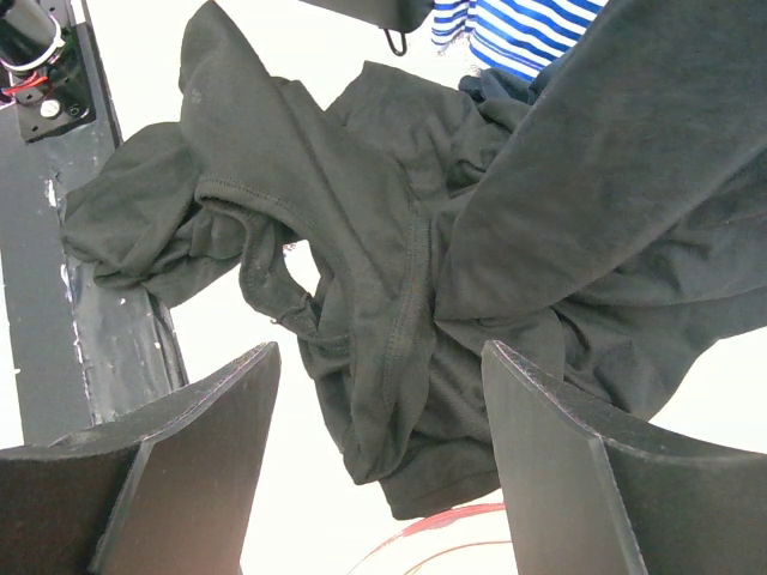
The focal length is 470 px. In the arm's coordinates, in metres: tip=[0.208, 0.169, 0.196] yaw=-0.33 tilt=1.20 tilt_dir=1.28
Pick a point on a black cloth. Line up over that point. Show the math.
Black cloth: at (581, 228)
Where the gripper would land: (408, 397)
Offset right in the image ~ 0.079 m
Offset up in the image ~ 0.057 m
Image right, in the arm's axes = (cos(yaw), sin(yaw)) = (cos(-0.33), sin(-0.33)) = (0.946, -0.324)
Image up, in the arm's axes = (-sin(yaw), cos(yaw)) = (0.324, 0.946)
Move = offset right * image right + offset up * image up = 0.079 * (0.946, -0.324) + 0.057 * (0.324, 0.946) = (0.093, 0.028) m
Goal = tip + move = (0.208, 0.169) + (0.093, 0.028) = (0.301, 0.197) m
Distance to move = sqrt(0.093**2 + 0.028**2) = 0.097 m
Lined up to begin with (within 0.02 m)? 0.097 >= 0.02, so no
